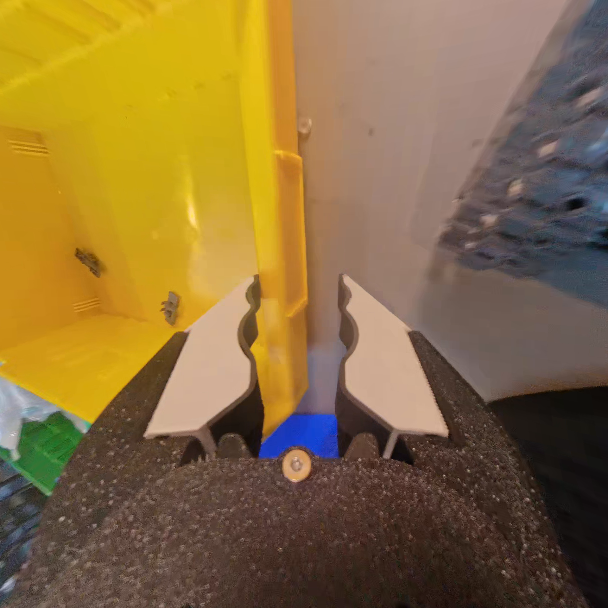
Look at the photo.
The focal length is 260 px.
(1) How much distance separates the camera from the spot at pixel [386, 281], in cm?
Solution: Approximately 15.8 cm.
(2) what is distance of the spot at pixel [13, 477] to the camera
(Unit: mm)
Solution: Approximately 2119 mm.
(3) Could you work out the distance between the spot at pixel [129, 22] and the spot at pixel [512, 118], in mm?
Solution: Approximately 176 mm.
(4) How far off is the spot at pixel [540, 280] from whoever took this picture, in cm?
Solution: Approximately 12.6 cm.
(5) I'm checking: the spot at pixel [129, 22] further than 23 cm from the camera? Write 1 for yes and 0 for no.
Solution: 0
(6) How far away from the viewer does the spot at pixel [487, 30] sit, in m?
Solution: Approximately 0.107 m.
